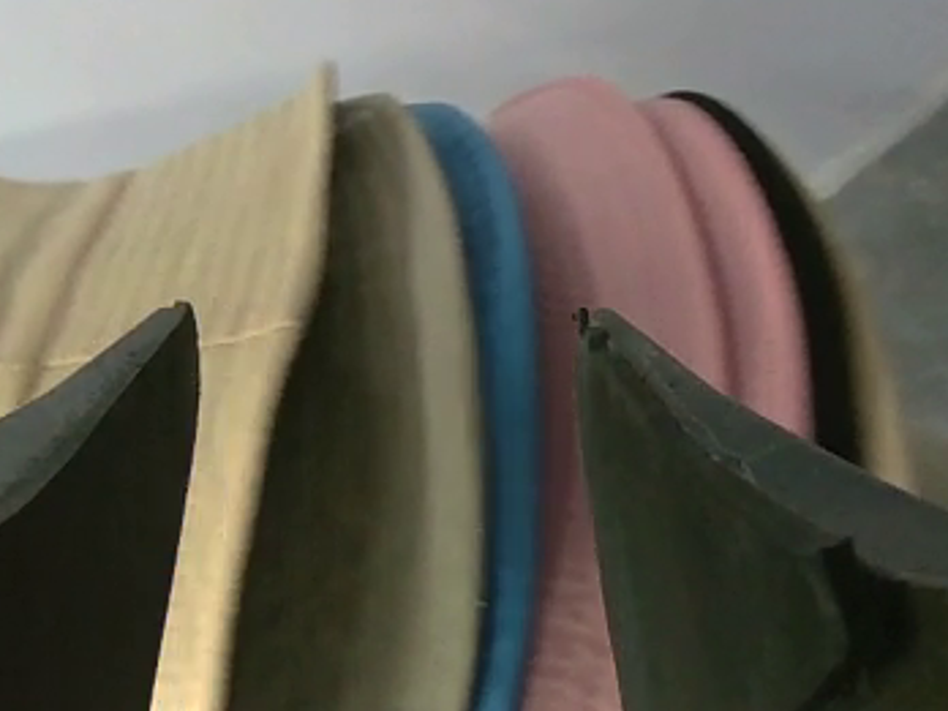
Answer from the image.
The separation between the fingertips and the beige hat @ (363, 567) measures six centimetres.
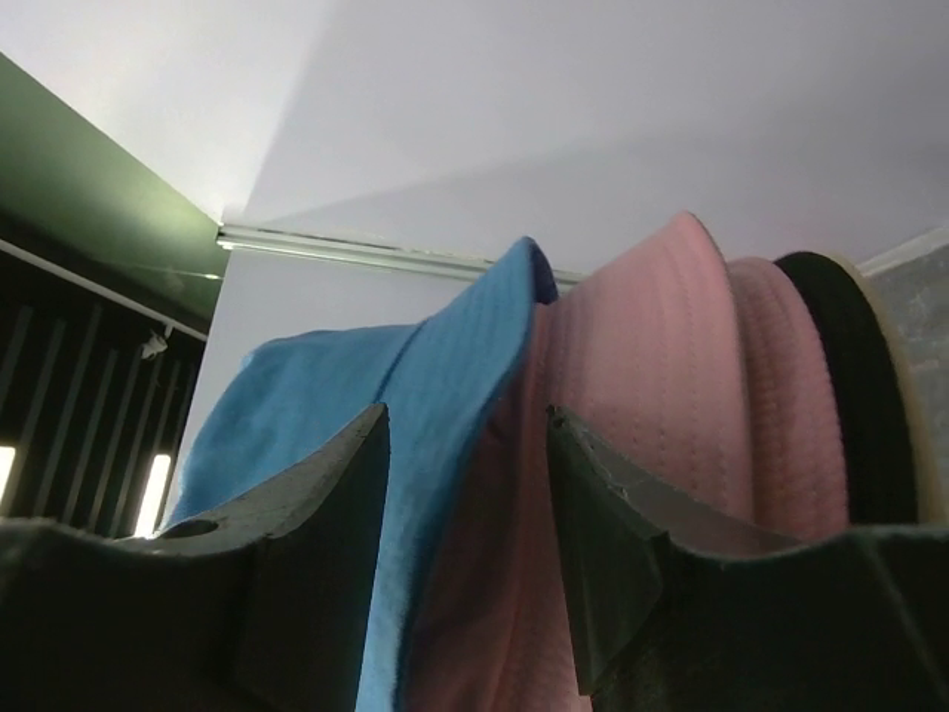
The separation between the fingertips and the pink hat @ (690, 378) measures six centimetres.
